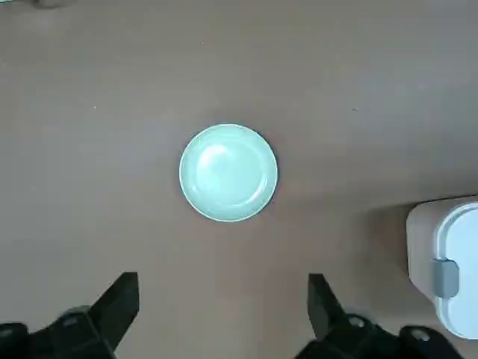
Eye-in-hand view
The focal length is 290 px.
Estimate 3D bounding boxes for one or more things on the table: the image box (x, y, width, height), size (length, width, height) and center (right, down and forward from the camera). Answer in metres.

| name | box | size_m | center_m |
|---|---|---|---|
| light green plate | [179, 124, 99, 98] | [0.196, 0.195, 0.020] | [-0.021, -0.013, 0.606] |

